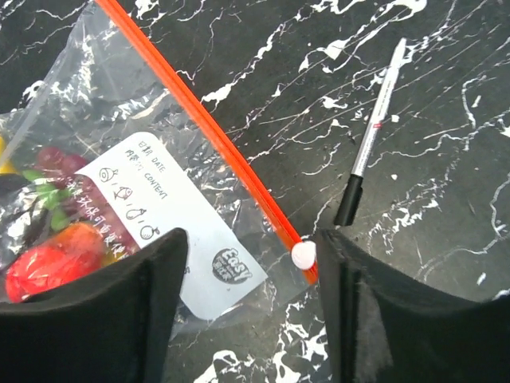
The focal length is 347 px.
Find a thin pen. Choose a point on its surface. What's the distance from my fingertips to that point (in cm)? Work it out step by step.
Where the fingertips would meet: pixel (251, 235), depth ≈ 14.9 cm
Thin pen: pixel (374, 131), depth ≈ 27.8 cm
Ahead = object depth - fingertip depth = 27.8 - 14.9 = 12.9 cm
Right of the fingertips ≈ 9.2 cm
Down from the fingertips ≈ -6.8 cm
Straight-line distance = sqrt(ahead^2 + right^2 + down^2) = sqrt(12.9^2 + 9.2^2 + (-6.8)^2) = 17.2 cm
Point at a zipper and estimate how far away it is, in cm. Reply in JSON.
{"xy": [203, 128], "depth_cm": 23.9}
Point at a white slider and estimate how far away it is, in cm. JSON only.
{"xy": [302, 254], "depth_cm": 21.0}
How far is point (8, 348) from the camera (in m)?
0.05
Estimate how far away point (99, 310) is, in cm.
6.8
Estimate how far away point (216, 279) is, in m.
0.22
